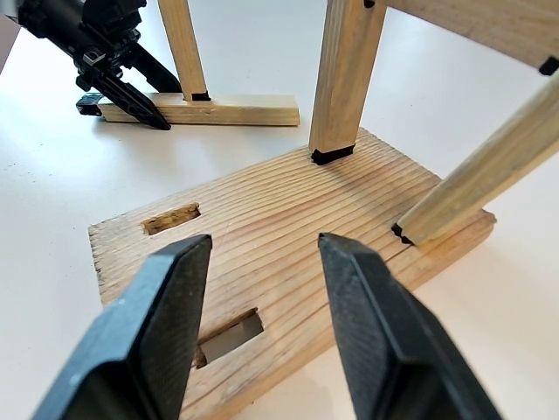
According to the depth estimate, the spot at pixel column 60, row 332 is 0.147 metres from the camera.
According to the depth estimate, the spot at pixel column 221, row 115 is 0.269 metres from the camera.
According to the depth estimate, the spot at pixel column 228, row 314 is 0.131 metres from the camera.
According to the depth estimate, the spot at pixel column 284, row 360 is 0.118 metres from the camera.
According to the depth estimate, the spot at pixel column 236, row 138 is 0.259 metres from the camera.
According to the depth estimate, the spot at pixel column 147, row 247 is 0.156 metres from the camera.
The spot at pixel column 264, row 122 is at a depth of 0.271 metres.
